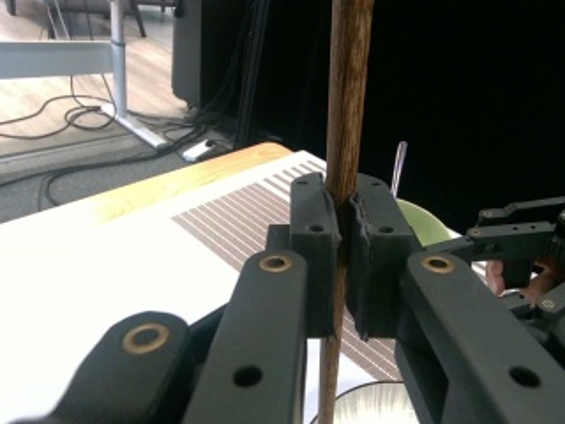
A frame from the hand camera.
How far away does the spot at pixel column 417, row 128 sit from the point where this was shot? Report lengths in cm. A rough figure will do. 132
distance from the spot at pixel column 502, row 170 to the spot at pixel column 417, row 128? Report lengths in cm. A rough figure will do. 32
distance from camera to the spot at pixel column 385, row 126? Report lengths in cm. A rough figure will do. 141
Is the spot at pixel column 449, row 143 less than 80 centimetres away from where the picture was taken? Yes or no? No.
depth check: the spot at pixel column 128, row 122 beyond the spot at pixel column 502, row 170? Yes or no? Yes.
Tell me the distance from the viewpoint to the spot at pixel column 486, row 373. Report lengths in cm. A rough figure will do. 5
